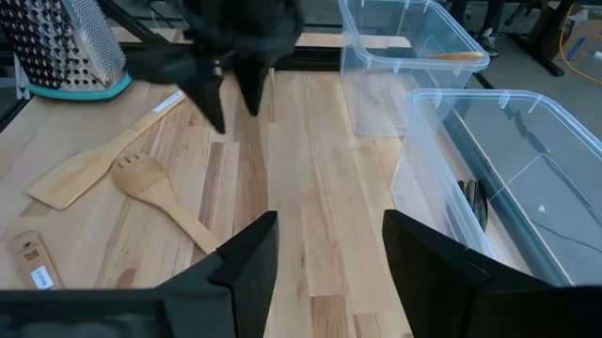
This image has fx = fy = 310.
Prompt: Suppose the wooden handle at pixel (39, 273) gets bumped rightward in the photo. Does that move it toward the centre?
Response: yes

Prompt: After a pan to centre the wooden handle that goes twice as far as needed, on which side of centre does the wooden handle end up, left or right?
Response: right

